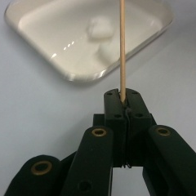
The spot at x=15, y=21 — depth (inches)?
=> roughly 8.1 inches
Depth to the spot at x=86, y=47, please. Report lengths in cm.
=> roughly 19.2 centimeters
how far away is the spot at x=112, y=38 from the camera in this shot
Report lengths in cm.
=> roughly 19.7 centimeters
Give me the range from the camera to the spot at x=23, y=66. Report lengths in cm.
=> roughly 18.3 centimeters
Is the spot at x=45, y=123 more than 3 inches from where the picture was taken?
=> yes
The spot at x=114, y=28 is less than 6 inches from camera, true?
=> no
